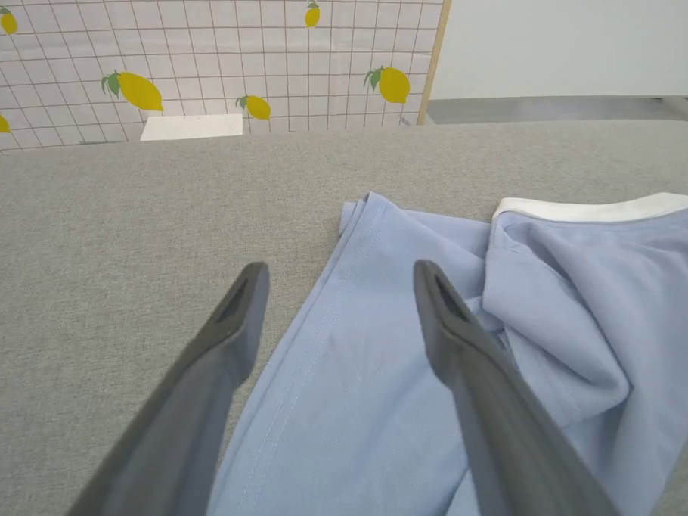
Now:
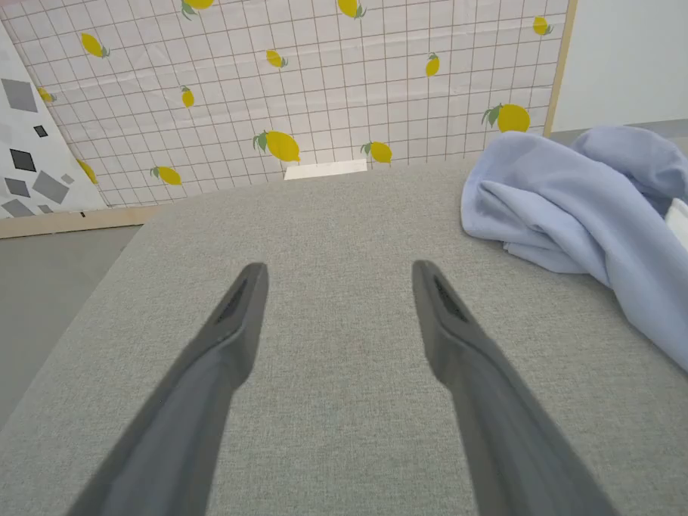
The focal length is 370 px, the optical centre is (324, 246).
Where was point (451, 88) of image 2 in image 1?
[333, 43]
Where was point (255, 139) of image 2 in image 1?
[105, 81]
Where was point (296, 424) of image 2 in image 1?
[65, 493]
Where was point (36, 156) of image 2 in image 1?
out of view
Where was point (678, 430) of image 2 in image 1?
hidden
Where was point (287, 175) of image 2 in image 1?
[149, 129]
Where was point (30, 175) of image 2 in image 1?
out of view
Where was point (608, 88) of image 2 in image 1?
[483, 61]
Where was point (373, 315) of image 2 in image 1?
[184, 335]
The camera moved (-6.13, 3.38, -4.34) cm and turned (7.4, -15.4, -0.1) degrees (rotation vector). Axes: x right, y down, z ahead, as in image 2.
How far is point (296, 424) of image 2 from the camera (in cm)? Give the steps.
Same point in image 1: (65, 493)
Lens distortion: too large to triangulate
Depth by eye ~ 22.7 cm
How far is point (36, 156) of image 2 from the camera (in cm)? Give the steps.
Same point in image 1: out of view, so can't triangulate
Depth by eye ~ 100.4 cm
